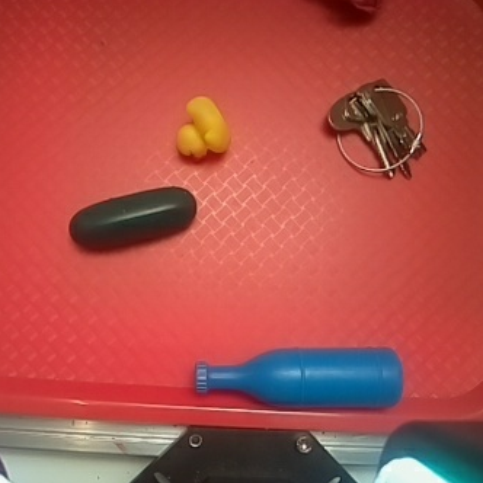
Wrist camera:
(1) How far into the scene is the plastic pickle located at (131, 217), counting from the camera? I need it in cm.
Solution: 29.5
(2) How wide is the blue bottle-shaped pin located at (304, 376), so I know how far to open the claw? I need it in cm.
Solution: 3.4
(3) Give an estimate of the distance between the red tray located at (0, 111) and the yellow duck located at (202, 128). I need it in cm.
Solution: 13.8
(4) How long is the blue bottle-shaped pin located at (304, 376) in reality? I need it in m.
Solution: 0.120
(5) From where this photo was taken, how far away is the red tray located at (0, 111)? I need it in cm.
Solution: 32.0
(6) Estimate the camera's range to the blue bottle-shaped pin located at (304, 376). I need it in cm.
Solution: 27.3
